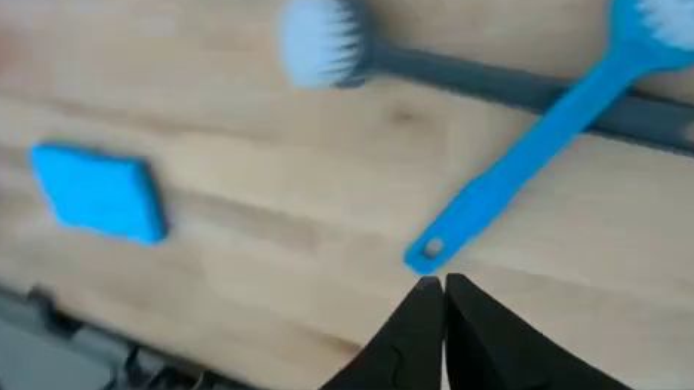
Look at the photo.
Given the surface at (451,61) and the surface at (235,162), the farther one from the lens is the surface at (235,162).
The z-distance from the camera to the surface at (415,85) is 0.23 metres.
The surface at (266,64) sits 0.27 metres from the camera.
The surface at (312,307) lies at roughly 0.35 metres from the camera.
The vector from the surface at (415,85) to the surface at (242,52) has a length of 0.10 metres.
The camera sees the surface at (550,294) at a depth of 0.25 metres.
